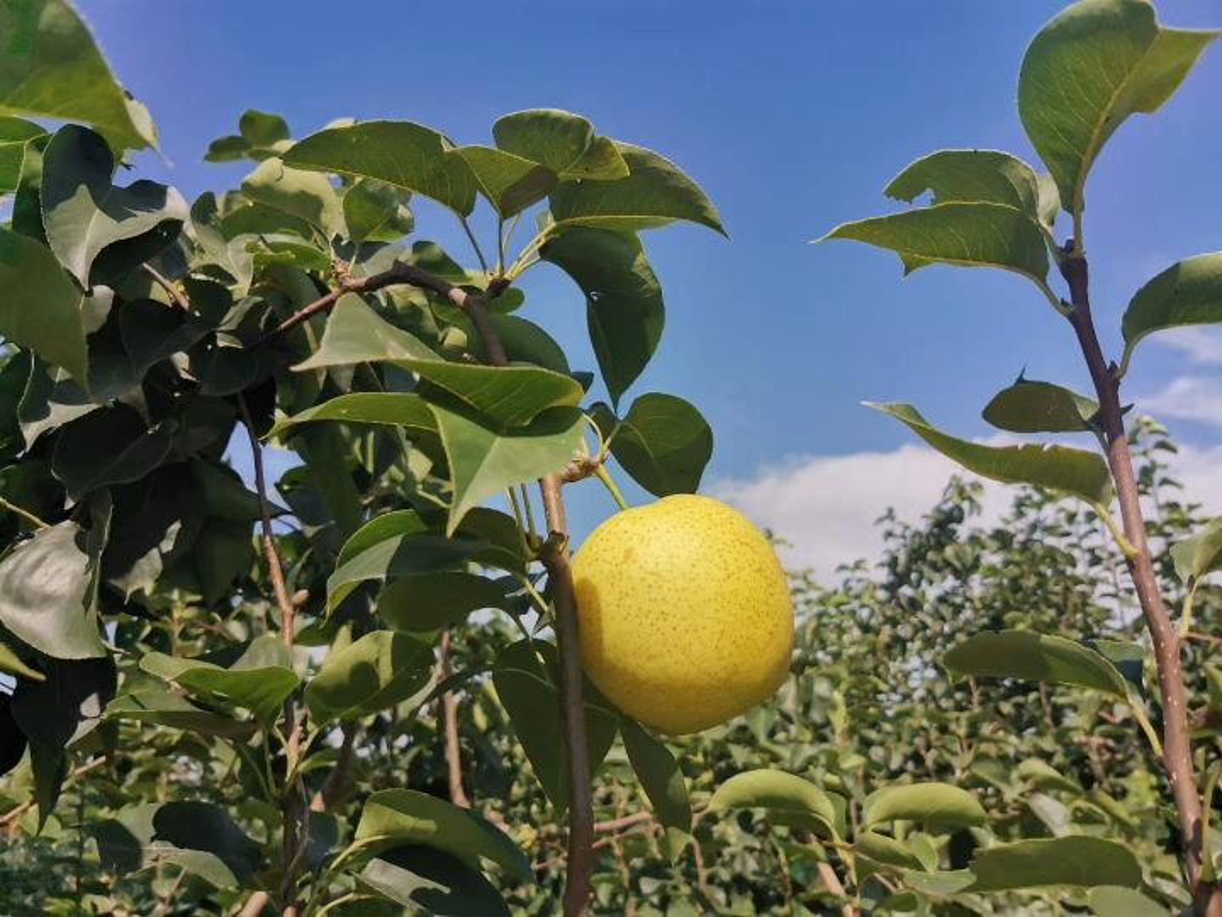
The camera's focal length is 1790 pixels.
1. How much distance separates the camera from the yellow pear at (683, 613)? No need to be exact.
roughly 63 cm
2. How far is the green leaf at (1017, 461) from me, looking through this camera? No need to be exact.
roughly 62 cm
3. I'm trying to tell which is farther from the camera, pixel (671, 576) or pixel (323, 270).
pixel (323, 270)
4. Could you tell me how far apart the yellow pear at (683, 613) and the brown branch at (566, 642) really are? No need to be exact.
roughly 4 cm
5. Quick check: how far is the green leaf at (1017, 461) from pixel (1063, 133)? No need to be exact.
roughly 12 cm
6. If I'm looking through this camera, how far away is the brown branch at (566, 642)? No need to be exact.
roughly 61 cm
7. How far does pixel (323, 270) sit from pixel (542, 720)? No need to be exact.
roughly 26 cm
8. Need depth of pixel (1063, 133) from the camera. No need to be exact.
roughly 63 cm
